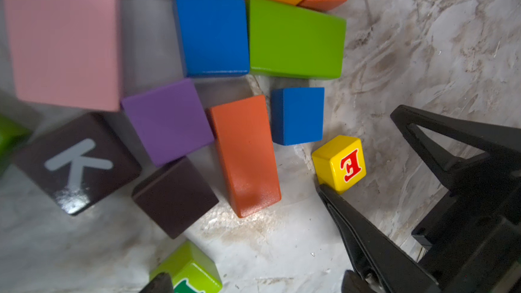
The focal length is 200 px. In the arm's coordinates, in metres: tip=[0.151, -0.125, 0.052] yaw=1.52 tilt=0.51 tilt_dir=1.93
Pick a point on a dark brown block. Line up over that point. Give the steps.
Dark brown block: at (176, 196)
Spot straight below the gripper: (228, 234)
Error right in the picture ≈ -0.029 m
Error up in the picture ≈ 0.037 m
Picture right, in the arm's axes = (cos(yaw), sin(yaw)) = (cos(1.52), sin(1.52)) = (0.051, 0.999)
Picture up, in the arm's axes = (-sin(yaw), cos(yaw)) = (-0.999, 0.051)
Move = error right × picture right + error up × picture up = -0.029 × (0.051, 0.999) + 0.037 × (-0.999, 0.051) = (-0.038, -0.027) m
New position = tip + move = (0.151, -0.125) + (-0.038, -0.027) = (0.113, -0.152) m
Distance to move = √((-0.038)² + (-0.027)²) = 0.047 m
Lined up before the move (within 0.02 m)? 0.047 ≥ 0.02, so no
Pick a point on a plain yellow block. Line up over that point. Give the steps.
Plain yellow block: at (339, 159)
Spot straight below the gripper: (228, 234)
Error right in the picture ≈ 0.070 m
Error up in the picture ≈ 0.044 m
Picture right, in the arm's axes = (cos(yaw), sin(yaw)) = (cos(1.52), sin(1.52)) = (0.051, 0.999)
Picture up, in the arm's axes = (-sin(yaw), cos(yaw)) = (-0.999, 0.051)
Move = error right × picture right + error up × picture up = 0.070 × (0.051, 0.999) + 0.044 × (-0.999, 0.051) = (-0.040, 0.072) m
New position = tip + move = (0.151, -0.125) + (-0.040, 0.072) = (0.111, -0.053) m
Distance to move = √((-0.040)² + 0.072²) = 0.082 m
Lined up before the move (within 0.02 m)? 0.082 ≥ 0.02, so no
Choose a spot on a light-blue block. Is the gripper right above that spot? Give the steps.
Light-blue block: at (211, 15)
Spot straight below the gripper: (228, 234)
Error right in the picture ≈ -0.008 m
Error up in the picture ≈ 0.109 m
Picture right, in the arm's axes = (cos(yaw), sin(yaw)) = (cos(1.52), sin(1.52)) = (0.051, 0.999)
Picture up, in the arm's axes = (-sin(yaw), cos(yaw)) = (-0.999, 0.051)
Move = error right × picture right + error up × picture up = -0.008 × (0.051, 0.999) + 0.109 × (-0.999, 0.051) = (-0.109, -0.002) m
New position = tip + move = (0.151, -0.125) + (-0.109, -0.002) = (0.042, -0.127) m
Distance to move = √((-0.109)² + (-0.002)²) = 0.109 m
Lined up (within 0.02 m)? 0.109 ≥ 0.02, so no
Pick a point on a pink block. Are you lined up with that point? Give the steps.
Pink block: at (62, 17)
Spot straight below the gripper: (228, 234)
Error right in the picture ≈ -0.057 m
Error up in the picture ≈ 0.101 m
Picture right, in the arm's axes = (cos(yaw), sin(yaw)) = (cos(1.52), sin(1.52)) = (0.051, 0.999)
Picture up, in the arm's axes = (-sin(yaw), cos(yaw)) = (-0.999, 0.051)
Move = error right × picture right + error up × picture up = -0.057 × (0.051, 0.999) + 0.101 × (-0.999, 0.051) = (-0.104, -0.052) m
New position = tip + move = (0.151, -0.125) + (-0.104, -0.052) = (0.047, -0.177) m
Distance to move = √((-0.104)² + (-0.052)²) = 0.116 m
Lined up (within 0.02 m)? 0.116 ≥ 0.02, so no
